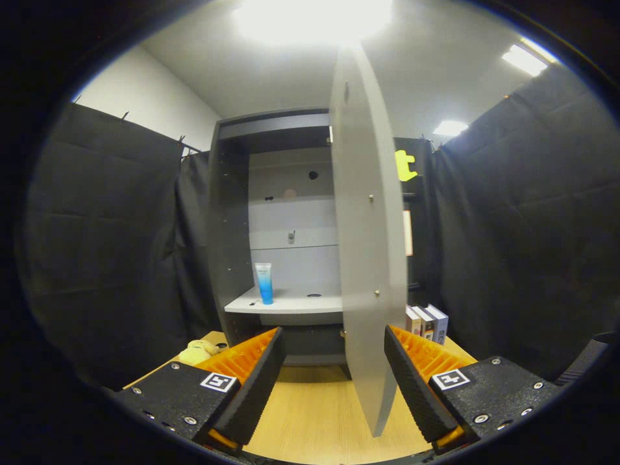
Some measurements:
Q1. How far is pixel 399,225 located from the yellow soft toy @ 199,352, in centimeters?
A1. About 81.0 cm

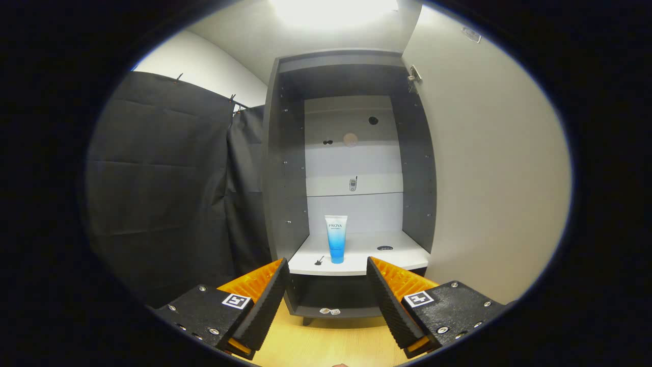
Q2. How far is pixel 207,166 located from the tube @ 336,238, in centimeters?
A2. About 97.8 cm

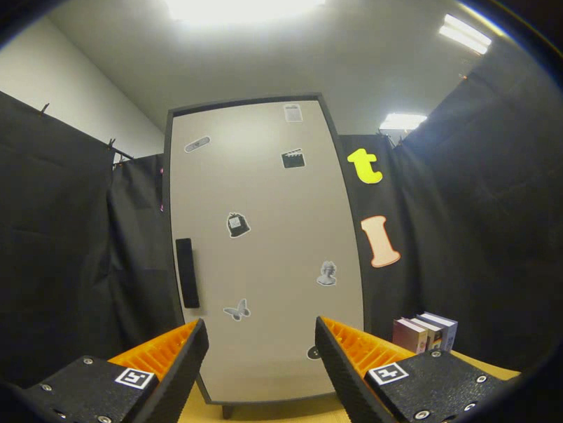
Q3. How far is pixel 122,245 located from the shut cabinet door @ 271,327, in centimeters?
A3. About 119.0 cm

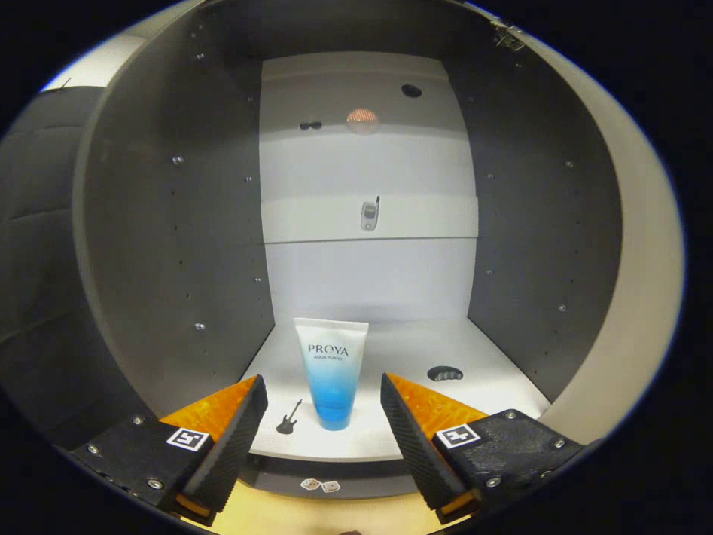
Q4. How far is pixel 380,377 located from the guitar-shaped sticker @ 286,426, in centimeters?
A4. About 12.8 cm

